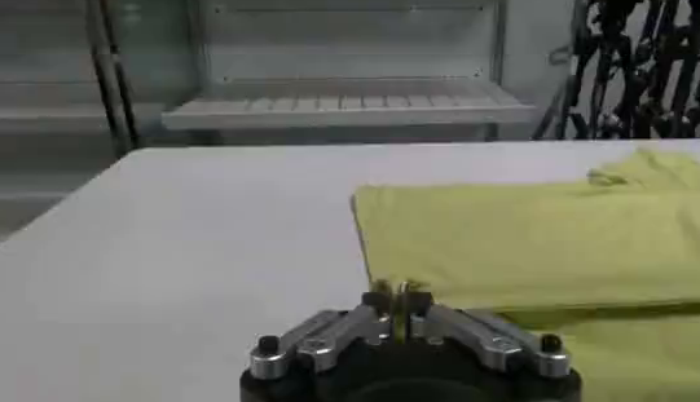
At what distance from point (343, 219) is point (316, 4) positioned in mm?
1042

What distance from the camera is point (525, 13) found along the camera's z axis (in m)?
1.08

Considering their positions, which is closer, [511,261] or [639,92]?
[511,261]

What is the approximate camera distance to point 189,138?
1.18 metres

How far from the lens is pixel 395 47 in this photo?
1.30m

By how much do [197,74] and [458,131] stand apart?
81.9 cm

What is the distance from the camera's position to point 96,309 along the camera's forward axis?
0.29m

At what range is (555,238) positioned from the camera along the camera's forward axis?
355mm

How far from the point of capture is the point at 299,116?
3.296 ft

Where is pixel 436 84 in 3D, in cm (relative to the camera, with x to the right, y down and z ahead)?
(25.9, -34.6, 125.4)

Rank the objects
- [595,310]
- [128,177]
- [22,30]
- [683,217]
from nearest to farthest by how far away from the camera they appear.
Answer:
[595,310] → [683,217] → [128,177] → [22,30]

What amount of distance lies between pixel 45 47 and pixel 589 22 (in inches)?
62.18

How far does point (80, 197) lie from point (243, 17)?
96.7cm

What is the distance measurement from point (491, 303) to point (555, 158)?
325mm

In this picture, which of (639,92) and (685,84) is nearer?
(639,92)

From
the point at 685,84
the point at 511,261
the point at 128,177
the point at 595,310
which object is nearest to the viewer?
the point at 595,310

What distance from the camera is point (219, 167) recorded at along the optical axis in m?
0.53

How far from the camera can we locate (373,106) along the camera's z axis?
1.06 metres

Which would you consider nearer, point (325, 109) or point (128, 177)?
point (128, 177)

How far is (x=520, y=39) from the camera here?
113.9 centimetres

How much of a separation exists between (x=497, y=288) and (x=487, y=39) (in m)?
1.19

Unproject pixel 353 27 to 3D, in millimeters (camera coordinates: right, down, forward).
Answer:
(13, -522, 1277)

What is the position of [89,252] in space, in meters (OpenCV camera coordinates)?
(-0.213, 0.042, 0.360)
